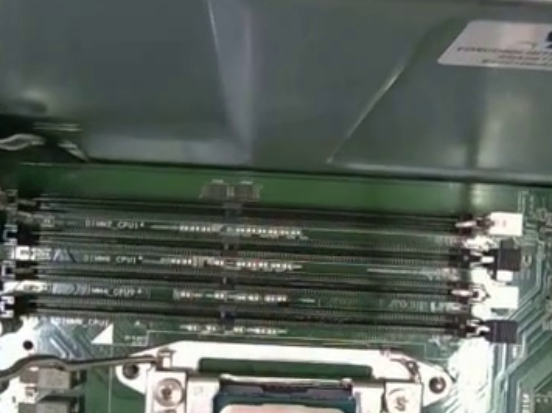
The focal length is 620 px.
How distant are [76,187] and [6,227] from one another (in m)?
0.024

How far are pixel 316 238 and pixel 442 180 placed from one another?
4.2 cm

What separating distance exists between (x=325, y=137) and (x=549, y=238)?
0.296 ft

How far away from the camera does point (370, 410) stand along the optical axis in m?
0.179

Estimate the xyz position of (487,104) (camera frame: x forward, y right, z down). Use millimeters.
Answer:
(112, 37, -18)

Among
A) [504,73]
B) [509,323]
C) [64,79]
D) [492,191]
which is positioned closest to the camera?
[504,73]

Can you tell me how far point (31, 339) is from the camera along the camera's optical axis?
0.184 meters

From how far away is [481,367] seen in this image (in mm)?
189

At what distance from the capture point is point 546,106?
11.1cm

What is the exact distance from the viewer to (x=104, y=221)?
186 mm

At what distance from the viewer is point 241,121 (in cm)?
13.6

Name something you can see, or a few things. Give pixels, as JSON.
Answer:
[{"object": "case wall", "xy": [238, 64]}]

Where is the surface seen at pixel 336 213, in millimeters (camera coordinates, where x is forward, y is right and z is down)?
(189, 18, 2)

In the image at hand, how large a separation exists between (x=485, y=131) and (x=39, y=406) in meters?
0.143

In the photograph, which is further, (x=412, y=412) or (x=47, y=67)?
(x=412, y=412)

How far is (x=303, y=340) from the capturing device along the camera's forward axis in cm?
18.6

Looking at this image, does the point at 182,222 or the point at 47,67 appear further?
the point at 182,222

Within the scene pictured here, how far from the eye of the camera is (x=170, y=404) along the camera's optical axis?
0.178m
